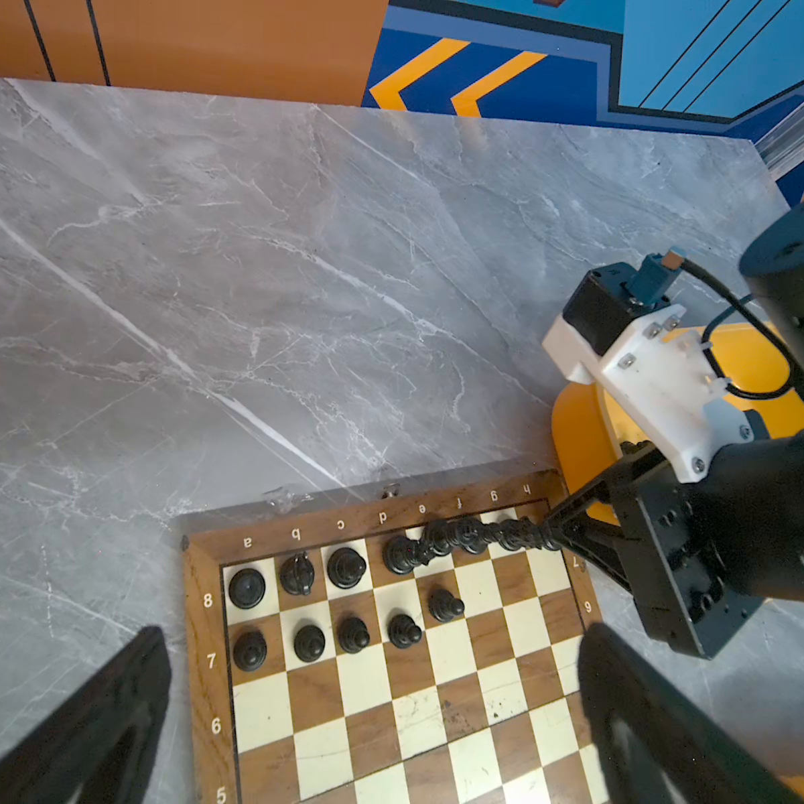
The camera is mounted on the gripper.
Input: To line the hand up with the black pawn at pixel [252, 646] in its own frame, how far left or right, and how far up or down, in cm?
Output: 5.8 centimetres to the left, 11.1 centimetres down
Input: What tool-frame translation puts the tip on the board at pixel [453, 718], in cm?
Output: 4.2 centimetres to the right, 16.3 centimetres down, 8.0 centimetres forward
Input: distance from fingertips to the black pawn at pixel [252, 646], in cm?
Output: 15.0 centimetres
